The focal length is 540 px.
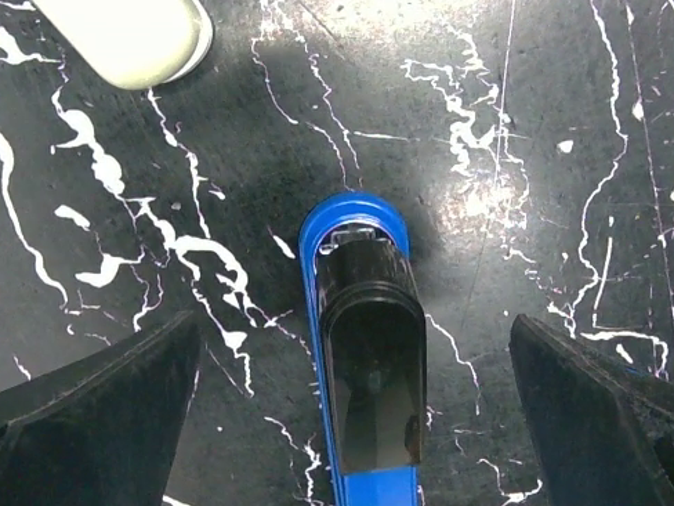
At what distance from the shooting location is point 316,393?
20.7 cm

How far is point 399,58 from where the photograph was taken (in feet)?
0.558

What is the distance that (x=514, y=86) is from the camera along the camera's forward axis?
174mm

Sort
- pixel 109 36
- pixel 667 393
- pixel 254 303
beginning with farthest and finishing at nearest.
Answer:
pixel 254 303 > pixel 109 36 > pixel 667 393

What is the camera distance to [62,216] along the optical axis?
0.180 meters

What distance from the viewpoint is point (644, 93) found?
0.177m

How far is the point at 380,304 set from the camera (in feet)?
0.422

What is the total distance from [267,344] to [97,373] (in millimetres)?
103

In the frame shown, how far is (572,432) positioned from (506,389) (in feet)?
0.360

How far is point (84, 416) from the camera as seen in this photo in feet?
0.292

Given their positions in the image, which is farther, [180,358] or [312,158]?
[312,158]

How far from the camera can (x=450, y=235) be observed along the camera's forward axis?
19.0cm

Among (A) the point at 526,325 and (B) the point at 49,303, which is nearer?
(A) the point at 526,325

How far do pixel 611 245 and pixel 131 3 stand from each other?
17.2 cm

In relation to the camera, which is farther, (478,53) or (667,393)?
(478,53)

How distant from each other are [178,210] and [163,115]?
1.21 inches

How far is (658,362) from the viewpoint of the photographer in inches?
8.32

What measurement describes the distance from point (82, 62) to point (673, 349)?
0.237 metres

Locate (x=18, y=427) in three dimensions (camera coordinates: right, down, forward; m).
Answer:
(-0.043, 0.023, 0.073)

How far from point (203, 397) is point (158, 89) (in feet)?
0.362

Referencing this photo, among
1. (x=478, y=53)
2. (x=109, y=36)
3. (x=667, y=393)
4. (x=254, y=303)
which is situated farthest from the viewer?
(x=254, y=303)

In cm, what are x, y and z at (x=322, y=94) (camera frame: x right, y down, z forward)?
(-0.4, -5.0, 17.2)

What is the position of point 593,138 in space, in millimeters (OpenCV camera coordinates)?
(88, -39, 181)
